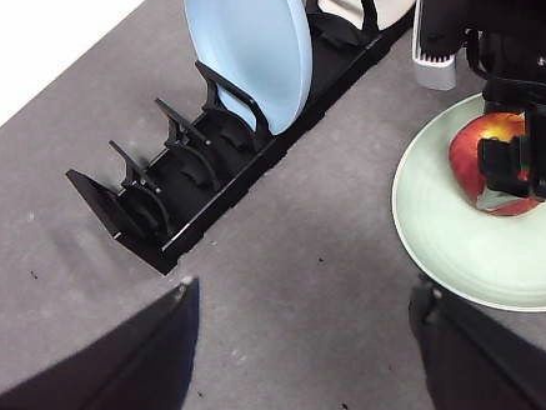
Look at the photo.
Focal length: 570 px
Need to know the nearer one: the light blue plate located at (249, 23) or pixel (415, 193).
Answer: pixel (415, 193)
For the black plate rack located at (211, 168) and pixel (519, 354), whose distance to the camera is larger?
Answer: the black plate rack located at (211, 168)
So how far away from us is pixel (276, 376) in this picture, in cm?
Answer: approx. 45.9 cm
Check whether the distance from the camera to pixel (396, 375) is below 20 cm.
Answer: no
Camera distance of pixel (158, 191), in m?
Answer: approx. 0.586 m
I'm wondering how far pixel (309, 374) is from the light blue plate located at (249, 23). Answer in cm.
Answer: approx. 33.4 cm
